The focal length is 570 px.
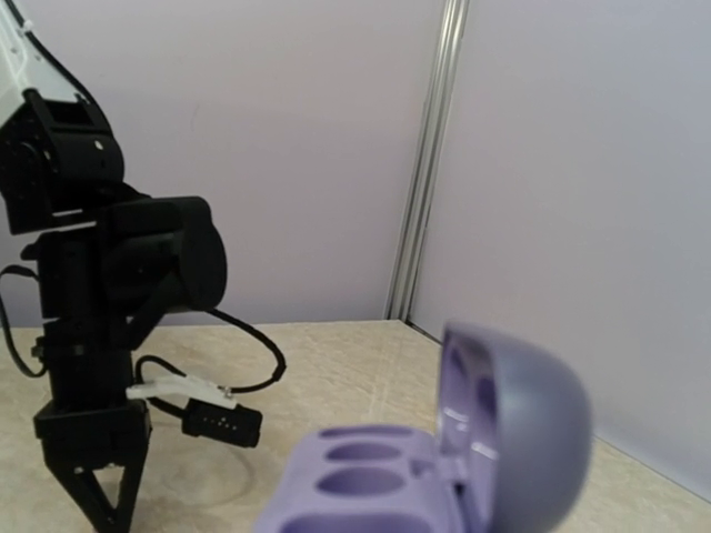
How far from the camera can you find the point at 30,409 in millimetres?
495

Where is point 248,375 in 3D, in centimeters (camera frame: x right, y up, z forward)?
(-12.2, -13.1, 66.9)

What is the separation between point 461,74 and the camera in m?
0.933

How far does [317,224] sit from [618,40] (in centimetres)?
52.7

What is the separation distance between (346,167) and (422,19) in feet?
0.948

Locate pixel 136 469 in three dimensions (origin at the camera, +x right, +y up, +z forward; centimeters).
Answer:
(-13.8, -13.0, 34.1)

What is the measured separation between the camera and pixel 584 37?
722 mm

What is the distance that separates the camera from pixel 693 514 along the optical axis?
0.497 meters

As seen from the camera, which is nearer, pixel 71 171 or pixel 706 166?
pixel 71 171

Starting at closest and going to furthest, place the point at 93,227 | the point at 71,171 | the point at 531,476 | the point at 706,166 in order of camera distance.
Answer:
the point at 531,476 → the point at 71,171 → the point at 93,227 → the point at 706,166

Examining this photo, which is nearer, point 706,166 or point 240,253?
point 706,166

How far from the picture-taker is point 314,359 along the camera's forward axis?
29.73 inches

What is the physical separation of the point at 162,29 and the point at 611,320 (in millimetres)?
702

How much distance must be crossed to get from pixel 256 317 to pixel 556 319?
0.461 m

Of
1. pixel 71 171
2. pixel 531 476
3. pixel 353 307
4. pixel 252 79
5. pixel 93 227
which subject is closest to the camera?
pixel 531 476

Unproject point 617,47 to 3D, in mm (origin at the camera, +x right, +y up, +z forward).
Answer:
(354, 290, 680)

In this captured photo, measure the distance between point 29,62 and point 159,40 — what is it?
0.413 meters

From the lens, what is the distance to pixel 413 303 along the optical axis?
1.038 metres

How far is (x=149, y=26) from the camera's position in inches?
27.25

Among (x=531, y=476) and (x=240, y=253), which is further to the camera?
(x=240, y=253)

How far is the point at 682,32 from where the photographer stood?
1.971 ft

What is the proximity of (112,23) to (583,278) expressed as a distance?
705 millimetres

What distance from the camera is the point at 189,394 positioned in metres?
0.361
